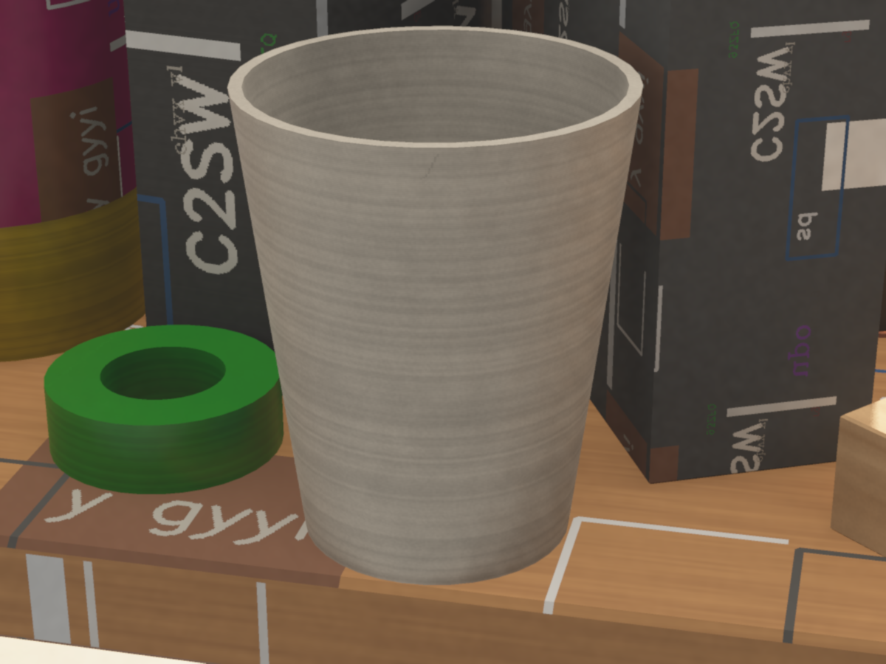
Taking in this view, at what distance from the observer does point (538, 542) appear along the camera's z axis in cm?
45.0

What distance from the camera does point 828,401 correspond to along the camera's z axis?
19.14 inches

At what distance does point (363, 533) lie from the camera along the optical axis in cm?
44.2

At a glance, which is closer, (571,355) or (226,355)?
(571,355)

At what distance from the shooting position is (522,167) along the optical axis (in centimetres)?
39.3

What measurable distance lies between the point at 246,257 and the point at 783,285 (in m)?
0.141

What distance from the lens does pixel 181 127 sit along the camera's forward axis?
509 mm

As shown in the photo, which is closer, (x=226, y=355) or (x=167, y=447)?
(x=167, y=447)

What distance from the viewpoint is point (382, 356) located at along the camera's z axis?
414 mm

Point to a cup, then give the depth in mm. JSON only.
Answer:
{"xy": [435, 282], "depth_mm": 403}

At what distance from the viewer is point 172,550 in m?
0.458

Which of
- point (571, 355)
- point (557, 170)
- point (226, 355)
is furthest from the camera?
point (226, 355)

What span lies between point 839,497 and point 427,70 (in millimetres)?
140

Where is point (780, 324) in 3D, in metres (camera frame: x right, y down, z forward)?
(0.081, -0.002, 0.474)

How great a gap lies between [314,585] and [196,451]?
0.053 metres

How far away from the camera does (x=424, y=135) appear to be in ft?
1.555

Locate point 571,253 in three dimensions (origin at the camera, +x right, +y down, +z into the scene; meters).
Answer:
(0.027, -0.016, 0.412)
